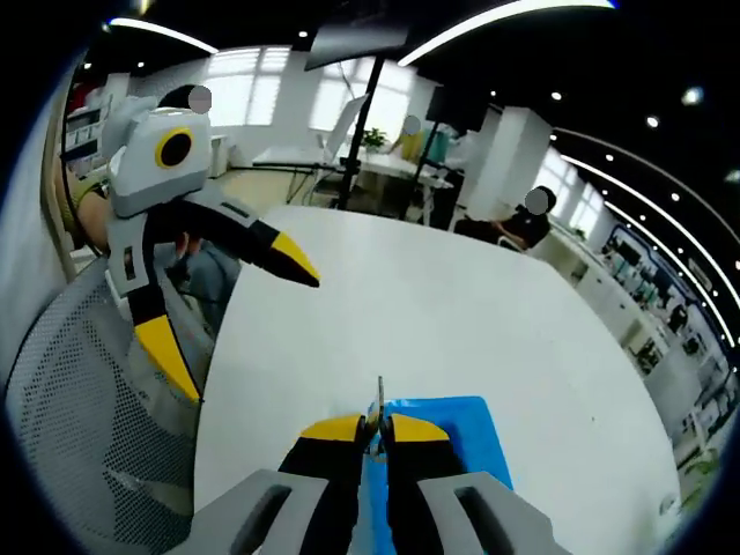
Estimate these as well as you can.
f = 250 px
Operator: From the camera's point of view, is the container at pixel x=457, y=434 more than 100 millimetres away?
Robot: Yep.
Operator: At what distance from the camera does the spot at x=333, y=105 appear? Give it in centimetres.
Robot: 291.9 centimetres.
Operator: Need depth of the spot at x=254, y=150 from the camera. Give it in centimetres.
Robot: 316.8 centimetres.
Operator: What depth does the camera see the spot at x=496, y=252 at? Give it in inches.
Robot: 30.1 inches.
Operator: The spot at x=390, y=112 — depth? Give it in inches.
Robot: 121.2 inches.
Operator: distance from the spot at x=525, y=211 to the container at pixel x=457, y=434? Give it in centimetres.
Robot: 208.5 centimetres.
